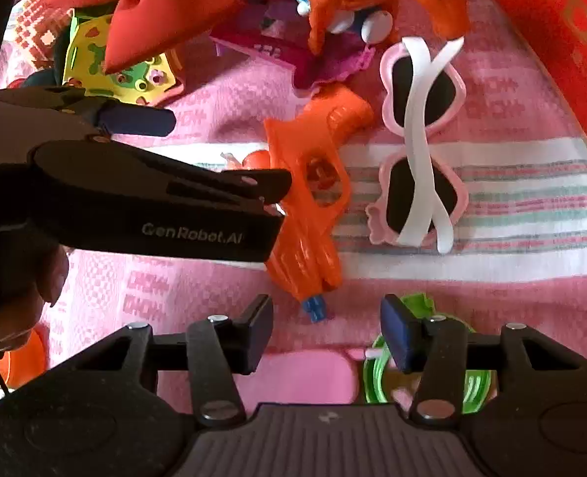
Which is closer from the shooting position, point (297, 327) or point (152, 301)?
point (297, 327)

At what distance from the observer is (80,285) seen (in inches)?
10.65

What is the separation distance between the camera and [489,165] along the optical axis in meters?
0.186

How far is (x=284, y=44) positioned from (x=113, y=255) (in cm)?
19.9

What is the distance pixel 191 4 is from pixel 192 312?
0.616 ft

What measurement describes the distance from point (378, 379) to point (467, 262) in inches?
3.01

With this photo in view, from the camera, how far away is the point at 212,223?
0.389 feet

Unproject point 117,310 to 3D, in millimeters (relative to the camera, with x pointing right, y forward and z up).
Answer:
(-132, 250, -54)

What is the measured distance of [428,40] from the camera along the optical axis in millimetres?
219

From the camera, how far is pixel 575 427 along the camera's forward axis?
42mm

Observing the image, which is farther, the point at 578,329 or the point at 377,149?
the point at 377,149

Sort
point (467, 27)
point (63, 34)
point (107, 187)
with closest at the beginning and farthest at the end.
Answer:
point (107, 187) < point (467, 27) < point (63, 34)

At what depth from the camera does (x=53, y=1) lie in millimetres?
190

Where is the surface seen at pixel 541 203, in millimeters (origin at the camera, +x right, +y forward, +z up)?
(135, 169, 18)

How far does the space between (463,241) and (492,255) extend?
1.8 centimetres

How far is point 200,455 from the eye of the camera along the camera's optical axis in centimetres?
4.9

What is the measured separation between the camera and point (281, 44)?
0.221 metres

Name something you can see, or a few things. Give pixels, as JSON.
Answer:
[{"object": "green ring toy", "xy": [378, 368]}, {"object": "orange toy water gun", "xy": [314, 186]}]
